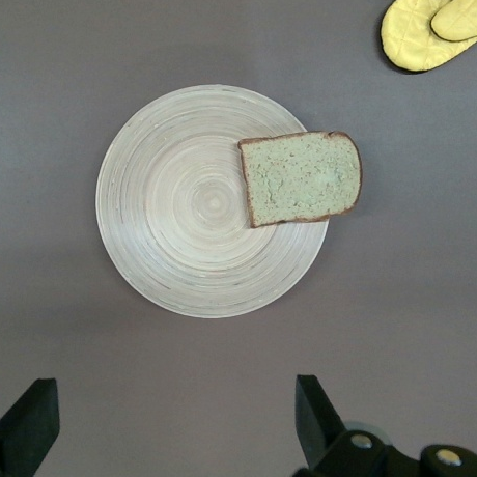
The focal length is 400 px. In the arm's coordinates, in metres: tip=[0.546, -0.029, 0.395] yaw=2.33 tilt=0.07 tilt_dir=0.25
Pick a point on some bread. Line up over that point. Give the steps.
Bread: at (303, 176)
Where the gripper would land: (207, 234)
Offset right in the picture ≈ 0.120 m
Offset up in the picture ≈ 0.077 m
Picture right, in the arm's axes = (cos(yaw), sin(yaw)) = (cos(2.33), sin(2.33)) = (-0.688, 0.725)
Picture up, in the arm's axes = (-sin(yaw), cos(yaw)) = (-0.725, -0.688)
Move = offset right · picture right + offset up · picture up = 0.120 · (-0.688, 0.725) + 0.077 · (-0.725, -0.688) = (-0.138, 0.034) m
Target = tip + move = (0.546, -0.029) + (-0.138, 0.034) = (0.408, 0.005) m
Distance to move = √((-0.138)² + 0.034²) = 0.142 m
Lined up already (within 0.02 m)? 0.142 ≥ 0.02, so no
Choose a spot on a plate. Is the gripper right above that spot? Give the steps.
Plate: at (178, 239)
Where the gripper would land: (207, 234)
Offset right in the picture ≈ -0.039 m
Offset up in the picture ≈ -0.005 m
Picture right, in the arm's axes = (cos(yaw), sin(yaw)) = (cos(2.33), sin(2.33)) = (-0.688, 0.725)
Picture up, in the arm's axes = (-sin(yaw), cos(yaw)) = (-0.725, -0.688)
Move = offset right · picture right + offset up · picture up = -0.039 · (-0.688, 0.725) + (-0.005) · (-0.725, -0.688) = (0.030, -0.025) m
Target = tip + move = (0.546, -0.029) + (0.030, -0.025) = (0.576, -0.054) m
Distance to move = √(0.030² + (-0.025)²) = 0.039 m
Lined up (within 0.02 m)? 0.039 ≥ 0.02, so no
